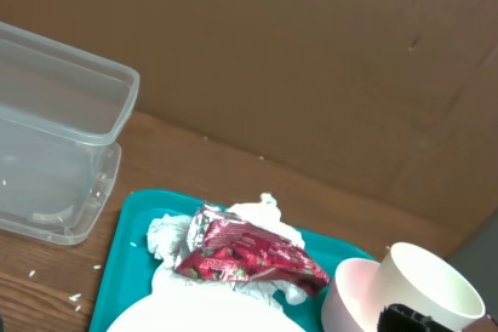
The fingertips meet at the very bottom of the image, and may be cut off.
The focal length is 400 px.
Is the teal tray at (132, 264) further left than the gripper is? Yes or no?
Yes
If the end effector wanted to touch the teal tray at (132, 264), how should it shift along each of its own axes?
50 mm to the left, 137 mm down, 196 mm forward
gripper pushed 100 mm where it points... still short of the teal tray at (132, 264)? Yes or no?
Yes
